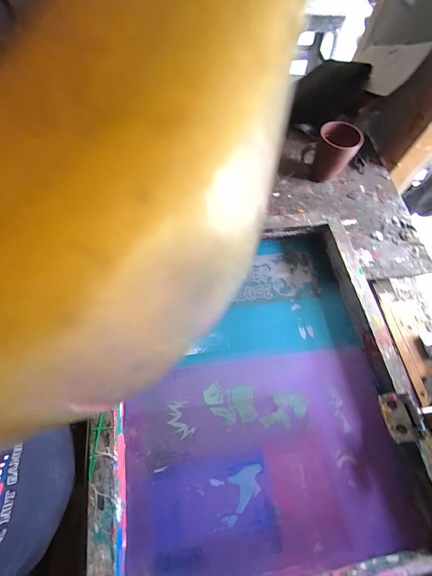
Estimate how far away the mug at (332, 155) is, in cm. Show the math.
Edges: (343, 120), (321, 183)
Physical size ~ 14.2 cm
Apparent size = sqrt((343 - 321)**2 + (183 - 120)**2) = 67 px
Focal length ~ 260 px
Distance from the camera = focal length * physical size / apparent size = 260 * 14.2 / 67 = 55.1 cm
